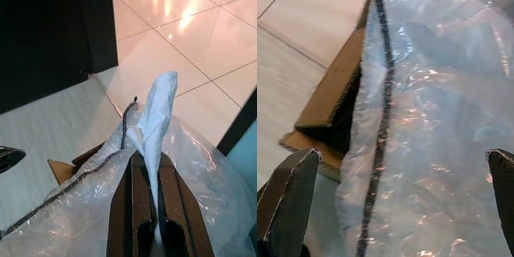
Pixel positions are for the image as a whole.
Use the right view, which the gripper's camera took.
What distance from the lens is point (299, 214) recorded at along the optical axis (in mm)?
87

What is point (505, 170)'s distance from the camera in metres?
0.100

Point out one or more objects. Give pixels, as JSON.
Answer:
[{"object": "cardboard box", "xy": [332, 94]}]

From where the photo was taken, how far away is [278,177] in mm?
83

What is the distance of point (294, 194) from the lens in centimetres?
8.3

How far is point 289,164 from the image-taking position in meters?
0.090

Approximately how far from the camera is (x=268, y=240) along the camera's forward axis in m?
0.067

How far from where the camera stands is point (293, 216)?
0.083m
